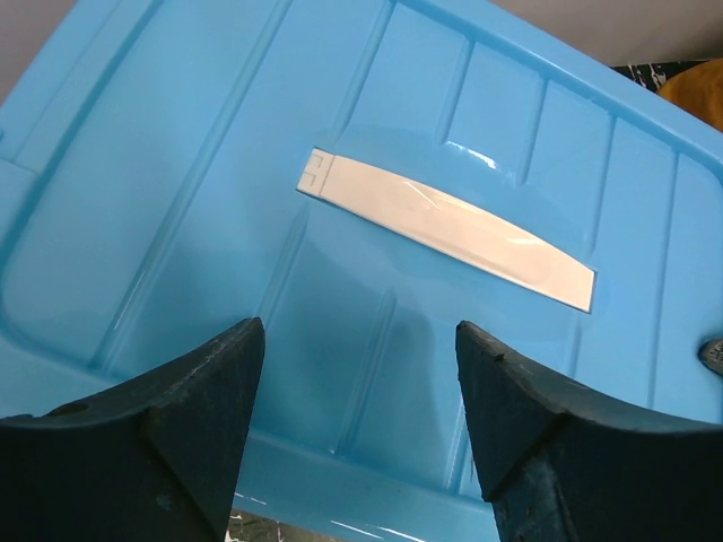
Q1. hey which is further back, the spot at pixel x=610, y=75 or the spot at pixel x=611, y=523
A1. spot at pixel x=610, y=75

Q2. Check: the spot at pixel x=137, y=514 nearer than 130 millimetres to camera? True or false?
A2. true

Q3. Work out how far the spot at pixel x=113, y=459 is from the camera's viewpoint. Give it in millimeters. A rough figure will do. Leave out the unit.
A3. 61

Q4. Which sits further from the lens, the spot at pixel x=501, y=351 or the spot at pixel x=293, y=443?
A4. spot at pixel x=293, y=443

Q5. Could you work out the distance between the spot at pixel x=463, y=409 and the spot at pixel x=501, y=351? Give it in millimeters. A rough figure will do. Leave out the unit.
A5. 61

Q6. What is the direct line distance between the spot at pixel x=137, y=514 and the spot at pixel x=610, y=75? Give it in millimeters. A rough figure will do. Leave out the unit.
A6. 263

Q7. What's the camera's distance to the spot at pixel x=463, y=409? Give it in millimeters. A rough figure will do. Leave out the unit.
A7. 166

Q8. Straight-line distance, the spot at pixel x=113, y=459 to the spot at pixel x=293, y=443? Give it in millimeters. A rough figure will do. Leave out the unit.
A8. 88

